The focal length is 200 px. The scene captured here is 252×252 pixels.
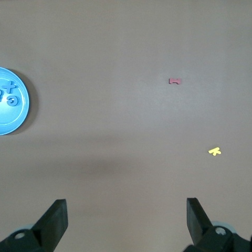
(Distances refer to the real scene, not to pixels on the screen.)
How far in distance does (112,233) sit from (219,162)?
40.9 cm

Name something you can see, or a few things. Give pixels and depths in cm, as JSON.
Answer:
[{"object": "small dark red letter", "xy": [174, 81], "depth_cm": 59.3}]

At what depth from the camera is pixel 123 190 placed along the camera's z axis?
63.9 centimetres

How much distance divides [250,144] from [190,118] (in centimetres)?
20.8

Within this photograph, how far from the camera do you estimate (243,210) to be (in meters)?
0.620

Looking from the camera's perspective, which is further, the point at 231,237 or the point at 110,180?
the point at 110,180

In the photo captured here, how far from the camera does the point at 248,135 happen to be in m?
0.598

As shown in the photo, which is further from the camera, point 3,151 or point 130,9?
point 3,151

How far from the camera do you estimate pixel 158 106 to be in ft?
1.991

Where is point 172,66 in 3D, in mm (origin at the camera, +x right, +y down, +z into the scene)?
(138, -176, 592)

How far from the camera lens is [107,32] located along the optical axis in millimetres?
596

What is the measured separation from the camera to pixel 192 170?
61.9cm

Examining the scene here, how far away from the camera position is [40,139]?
638mm

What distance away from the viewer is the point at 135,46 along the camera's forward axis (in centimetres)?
59.4

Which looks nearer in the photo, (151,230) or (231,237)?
(231,237)

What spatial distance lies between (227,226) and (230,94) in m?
0.406

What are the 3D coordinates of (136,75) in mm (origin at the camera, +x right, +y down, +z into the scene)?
(31, -149, 602)

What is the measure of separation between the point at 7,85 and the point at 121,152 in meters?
0.387
